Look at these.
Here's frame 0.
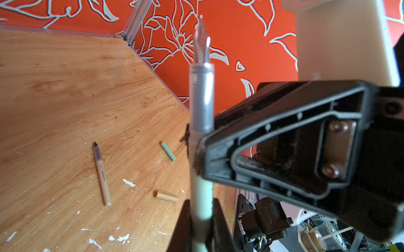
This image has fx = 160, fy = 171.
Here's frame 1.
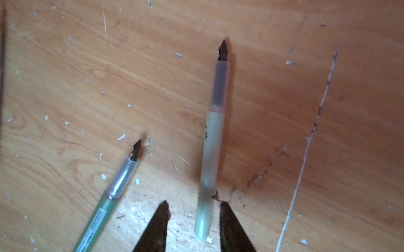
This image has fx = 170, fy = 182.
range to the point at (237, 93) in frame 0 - 64.9 centimetres.
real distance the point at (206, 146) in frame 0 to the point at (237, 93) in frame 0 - 62.1 centimetres.
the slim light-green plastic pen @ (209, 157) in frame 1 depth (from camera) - 11.6 centimetres.
